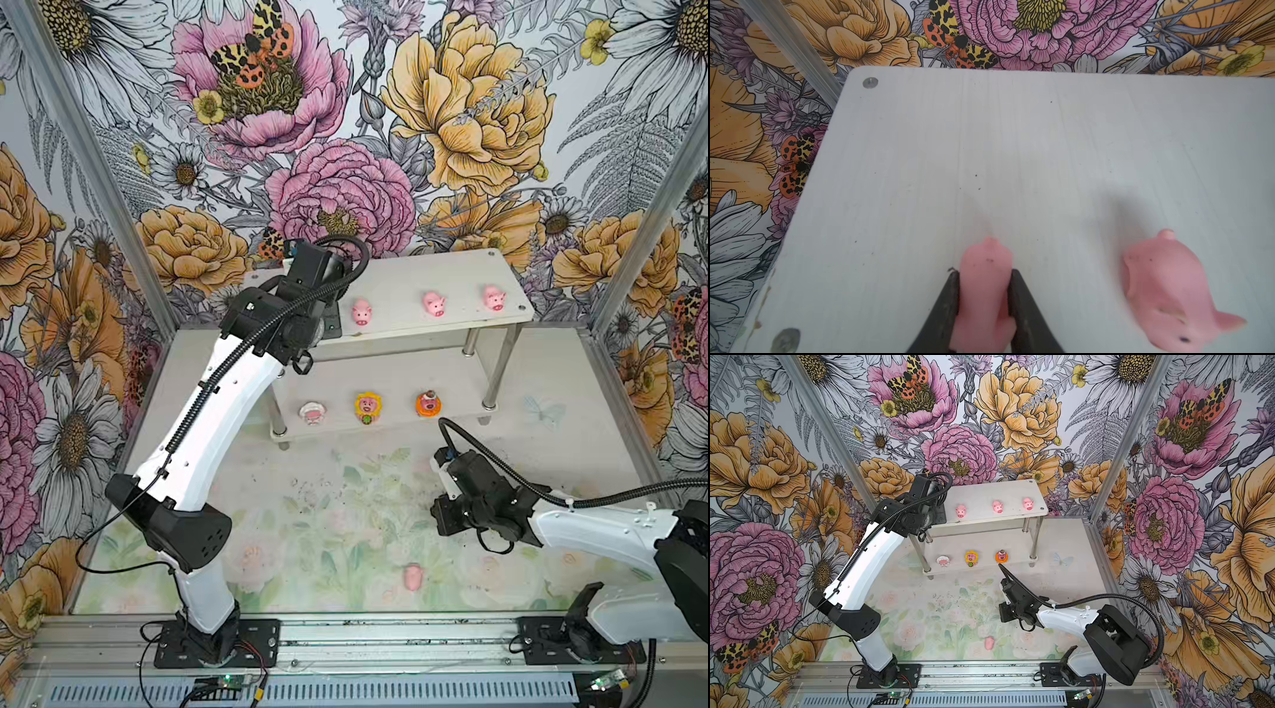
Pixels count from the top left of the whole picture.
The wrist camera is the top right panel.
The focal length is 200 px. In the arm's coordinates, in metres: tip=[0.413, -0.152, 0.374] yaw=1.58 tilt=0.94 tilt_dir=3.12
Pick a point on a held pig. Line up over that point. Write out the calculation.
Held pig: at (985, 260)
Where the gripper would land: (983, 284)
Offset right in the image ≈ -0.001 m
Offset up in the image ≈ 0.009 m
Image right, in the arm's axes = (cos(yaw), sin(yaw)) = (cos(1.58), sin(1.58)) = (-0.009, 1.000)
Image up, in the arm's axes = (-sin(yaw), cos(yaw)) = (-1.000, -0.009)
Move = offset right × image right + offset up × image up = -0.001 × (-0.009, 1.000) + 0.009 × (-1.000, -0.009) = (-0.009, -0.001) m
Target = tip + move = (0.413, -0.152) + (-0.009, -0.001) = (0.404, -0.153) m
Length of the move = √((-0.009)² + (-0.001)²) = 0.009 m
Lined up to begin with (within 0.02 m)? 0.009 < 0.02, so yes
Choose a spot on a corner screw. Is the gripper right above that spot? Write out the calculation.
Corner screw: at (871, 82)
Where the gripper would land: (983, 284)
Offset right in the image ≈ -0.092 m
Offset up in the image ≈ 0.138 m
Image right, in the arm's axes = (cos(yaw), sin(yaw)) = (cos(1.58), sin(1.58)) = (-0.009, 1.000)
Image up, in the arm's axes = (-sin(yaw), cos(yaw)) = (-1.000, -0.009)
Move = offset right × image right + offset up × image up = -0.092 × (-0.009, 1.000) + 0.138 × (-1.000, -0.009) = (-0.137, -0.093) m
Target = tip + move = (0.413, -0.152) + (-0.137, -0.093) = (0.276, -0.245) m
Length of the move = √((-0.137)² + (-0.093)²) = 0.166 m
Lined up (within 0.02 m)? 0.166 ≥ 0.02, so no
